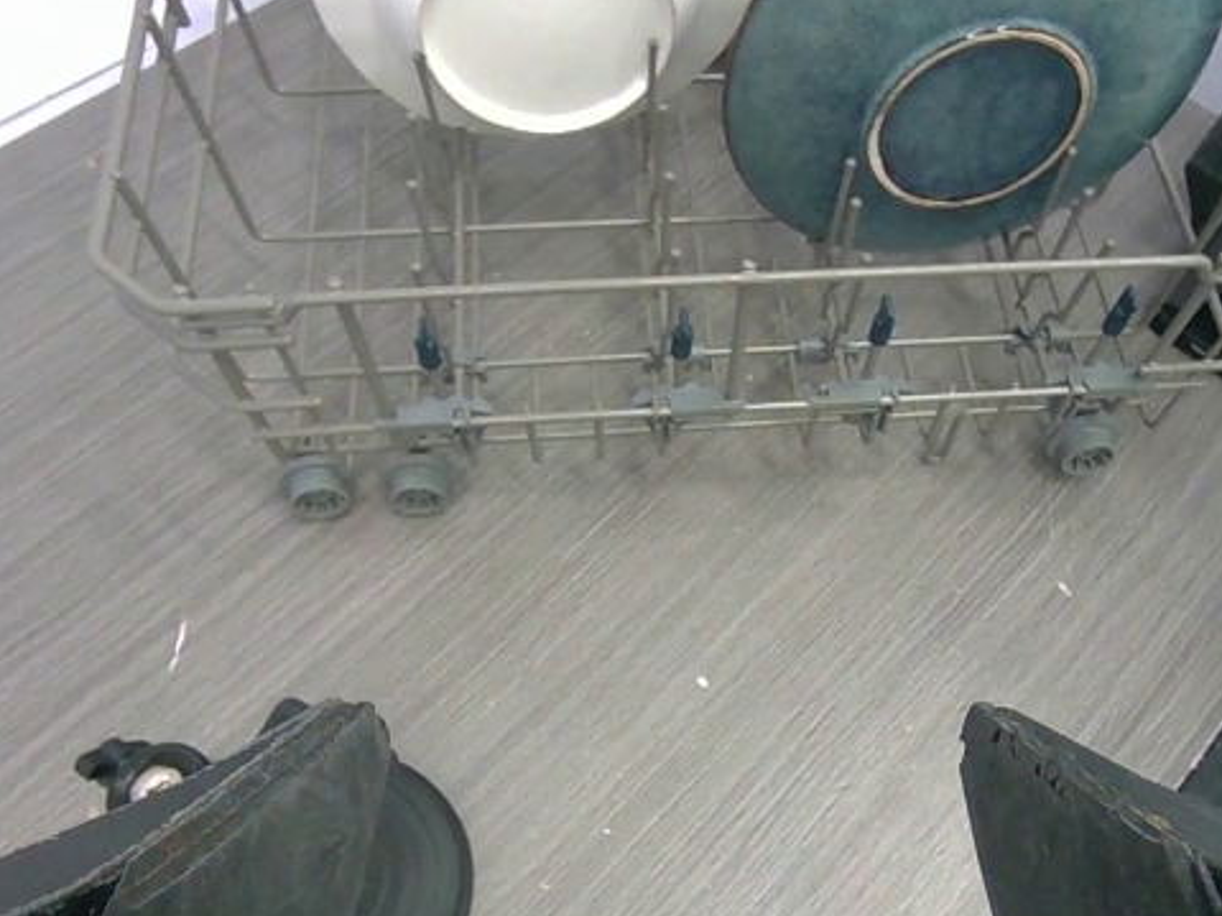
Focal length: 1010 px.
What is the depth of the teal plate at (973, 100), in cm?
44.8
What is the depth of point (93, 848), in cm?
8.9
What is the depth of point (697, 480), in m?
0.51
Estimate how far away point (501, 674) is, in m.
0.46
